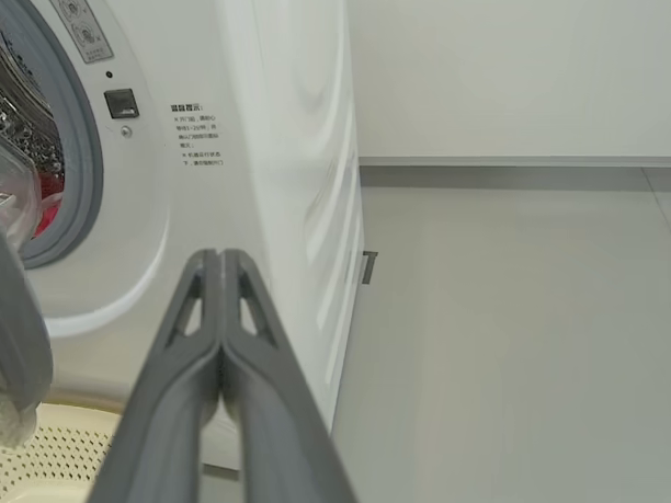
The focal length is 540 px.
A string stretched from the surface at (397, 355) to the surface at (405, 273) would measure 17.6 cm.
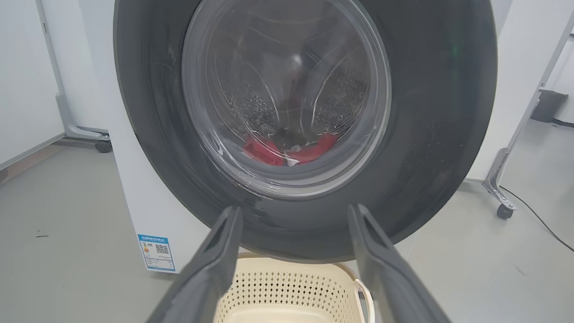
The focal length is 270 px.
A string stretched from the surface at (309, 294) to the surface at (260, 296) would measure 10.3 cm.
